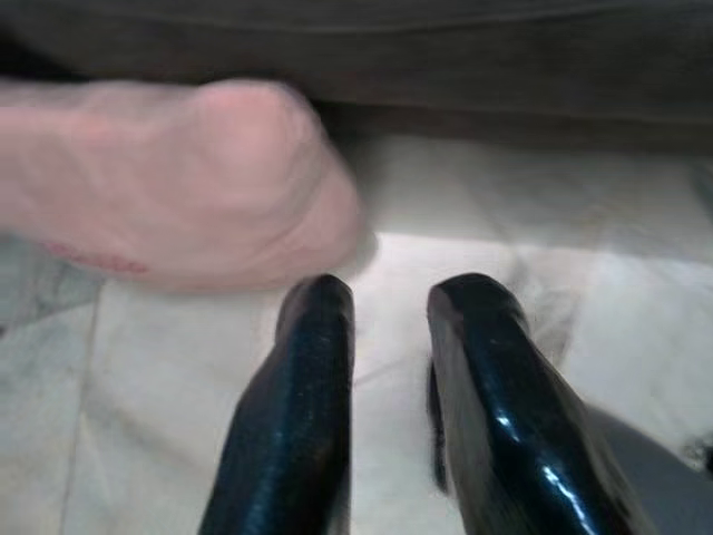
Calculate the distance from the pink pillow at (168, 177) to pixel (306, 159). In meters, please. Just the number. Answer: 0.112
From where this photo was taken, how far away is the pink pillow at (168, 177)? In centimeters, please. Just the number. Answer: 36.1
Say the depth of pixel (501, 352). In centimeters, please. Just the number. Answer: 6.7
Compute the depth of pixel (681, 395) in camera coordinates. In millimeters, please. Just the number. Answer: 537
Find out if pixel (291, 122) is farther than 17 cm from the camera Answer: Yes
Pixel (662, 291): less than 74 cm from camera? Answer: Yes
